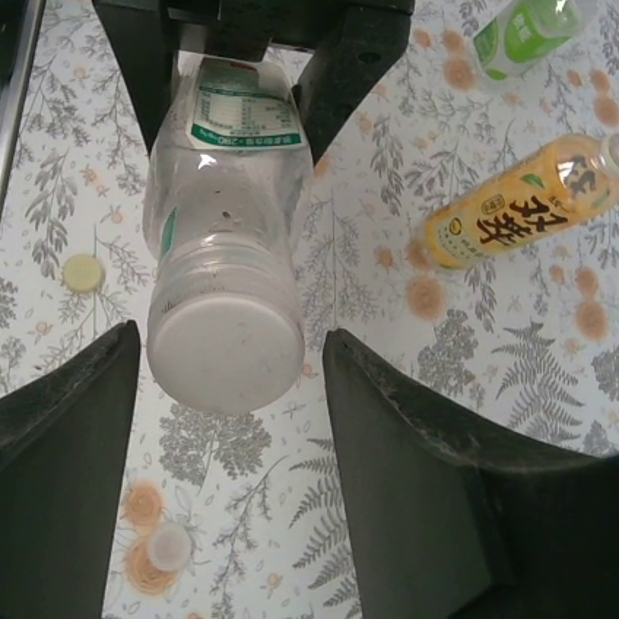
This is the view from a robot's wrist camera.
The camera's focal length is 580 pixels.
**Question:** If you scatter-plot the objects' pixel coordinates on matplotlib's default y-up axes without inverting them, which of the white cap at (170, 542) or the pale yellow cap at (82, 272) is plotted higher?
**Answer:** The white cap.

**Question:** Gust hitting the white cap at (170, 542) on its centre-facing side: would it move left or right in the photo?
**Answer:** Left.

